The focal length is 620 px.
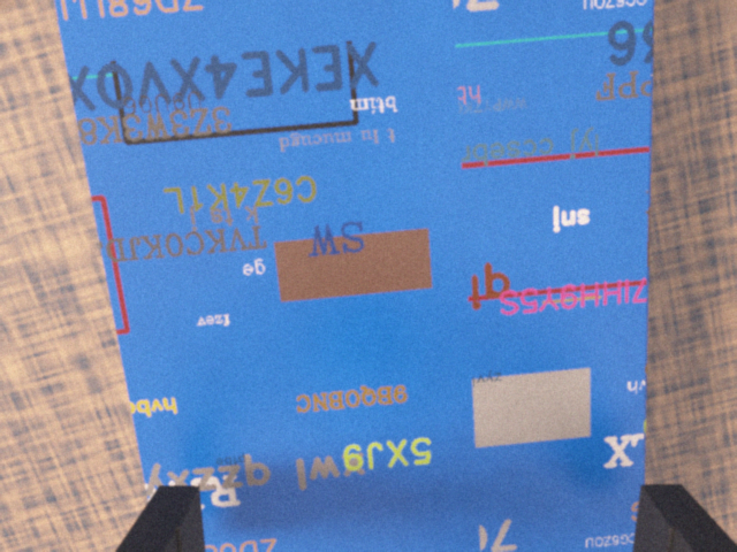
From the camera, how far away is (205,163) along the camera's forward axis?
0.451 ft

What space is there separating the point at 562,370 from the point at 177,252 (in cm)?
9.6

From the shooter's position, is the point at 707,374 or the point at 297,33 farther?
the point at 707,374

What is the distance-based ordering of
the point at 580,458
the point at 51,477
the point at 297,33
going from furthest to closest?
the point at 51,477 > the point at 580,458 > the point at 297,33

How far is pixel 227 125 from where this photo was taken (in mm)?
136

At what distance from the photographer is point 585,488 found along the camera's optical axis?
0.526 ft

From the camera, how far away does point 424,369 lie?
0.495 ft

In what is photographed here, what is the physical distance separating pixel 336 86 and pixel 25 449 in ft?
0.444

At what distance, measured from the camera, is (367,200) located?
0.141 metres

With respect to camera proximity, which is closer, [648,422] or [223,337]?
[223,337]

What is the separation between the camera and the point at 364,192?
0.461 ft

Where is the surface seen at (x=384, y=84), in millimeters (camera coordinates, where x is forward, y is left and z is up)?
(135, -3, 42)

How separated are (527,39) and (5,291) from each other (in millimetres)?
147

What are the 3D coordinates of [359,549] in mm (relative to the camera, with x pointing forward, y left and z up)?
(162, 2, -71)

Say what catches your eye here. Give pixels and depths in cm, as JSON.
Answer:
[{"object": "book", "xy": [378, 262], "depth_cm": 14.4}]

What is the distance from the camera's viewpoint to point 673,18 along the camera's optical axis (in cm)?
15.8

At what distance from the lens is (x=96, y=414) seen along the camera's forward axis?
17.6 centimetres
